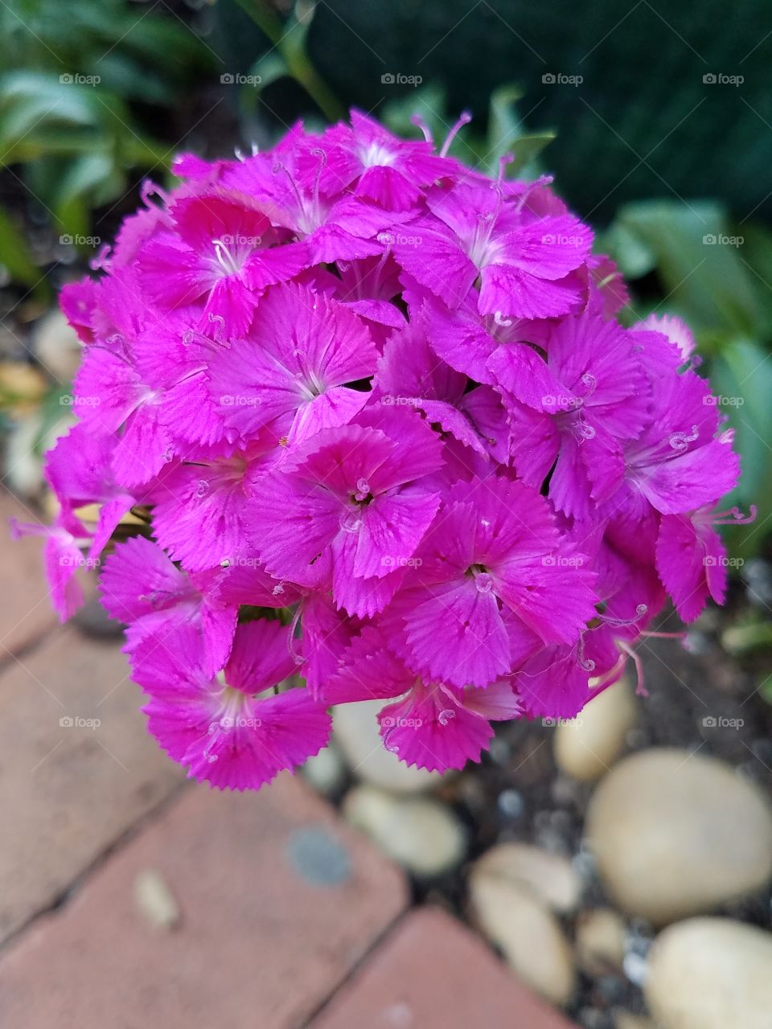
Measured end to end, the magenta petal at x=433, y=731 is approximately 1.5 cm.
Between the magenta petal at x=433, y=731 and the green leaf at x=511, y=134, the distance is 13.5 cm.
